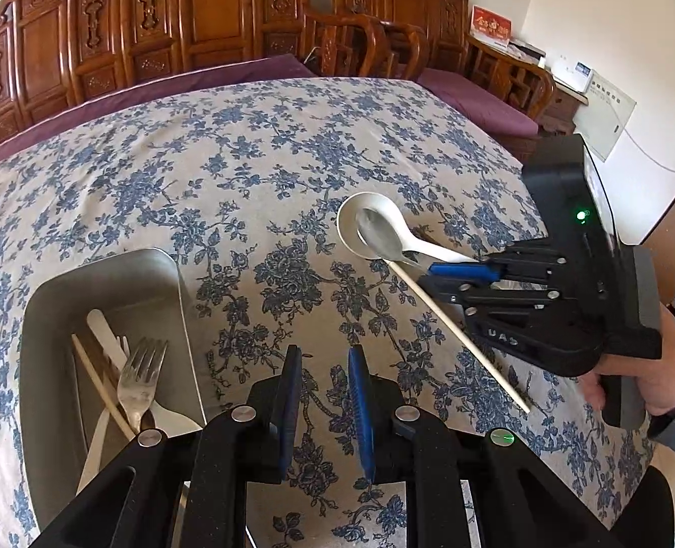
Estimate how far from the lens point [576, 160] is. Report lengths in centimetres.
9.5 cm

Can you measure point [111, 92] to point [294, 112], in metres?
0.941 m

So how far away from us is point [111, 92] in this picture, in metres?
0.763 m

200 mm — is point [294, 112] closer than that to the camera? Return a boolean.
false

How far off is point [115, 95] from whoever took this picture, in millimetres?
719 mm

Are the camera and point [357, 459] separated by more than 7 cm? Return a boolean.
true

